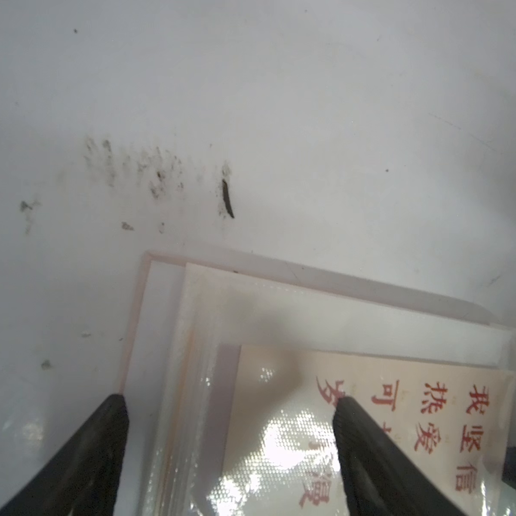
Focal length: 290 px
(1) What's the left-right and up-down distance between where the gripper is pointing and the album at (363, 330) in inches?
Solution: Right by 2.1 inches, up by 0.2 inches
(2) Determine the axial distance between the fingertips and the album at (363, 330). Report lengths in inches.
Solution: About 1.3 inches
